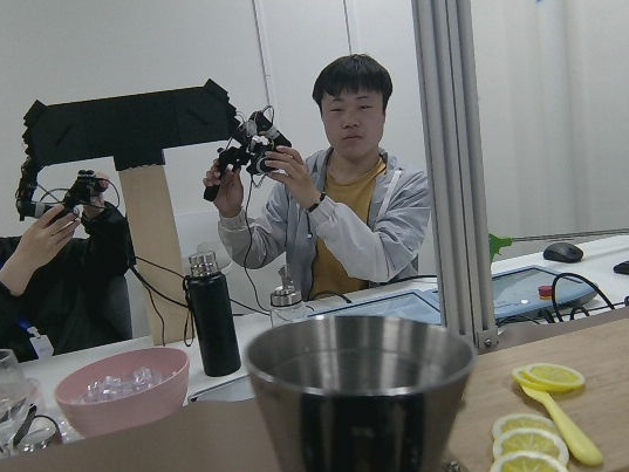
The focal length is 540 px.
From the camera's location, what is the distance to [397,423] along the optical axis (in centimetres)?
17.9

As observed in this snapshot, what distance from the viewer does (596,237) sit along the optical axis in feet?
5.300

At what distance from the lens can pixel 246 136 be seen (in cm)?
124.4

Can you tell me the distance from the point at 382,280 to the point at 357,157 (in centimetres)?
32.3

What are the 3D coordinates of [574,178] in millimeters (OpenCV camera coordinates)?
(1222, -270, 2573)

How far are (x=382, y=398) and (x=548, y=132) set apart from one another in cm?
268.9

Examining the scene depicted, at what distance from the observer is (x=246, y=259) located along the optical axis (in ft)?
5.011

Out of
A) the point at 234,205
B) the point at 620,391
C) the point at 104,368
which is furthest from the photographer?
the point at 234,205

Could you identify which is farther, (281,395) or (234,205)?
(234,205)

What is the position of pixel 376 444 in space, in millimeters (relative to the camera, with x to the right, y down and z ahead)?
(21, 69, 180)

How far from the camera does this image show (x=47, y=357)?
1293 mm

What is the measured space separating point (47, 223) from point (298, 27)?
1.659m

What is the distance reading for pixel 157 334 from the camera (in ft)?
3.908

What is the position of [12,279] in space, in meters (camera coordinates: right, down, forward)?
(-0.676, 0.097, 1.212)

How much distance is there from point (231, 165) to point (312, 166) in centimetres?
34.3

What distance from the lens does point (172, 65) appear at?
7.815ft

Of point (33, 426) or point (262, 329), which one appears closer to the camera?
point (33, 426)

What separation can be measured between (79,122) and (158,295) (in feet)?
1.301

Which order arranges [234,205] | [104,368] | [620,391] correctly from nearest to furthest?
[620,391], [104,368], [234,205]

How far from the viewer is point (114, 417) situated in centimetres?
72.1

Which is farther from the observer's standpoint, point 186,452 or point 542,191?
point 542,191

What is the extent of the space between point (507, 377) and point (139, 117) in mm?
899

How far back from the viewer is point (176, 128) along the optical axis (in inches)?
45.92
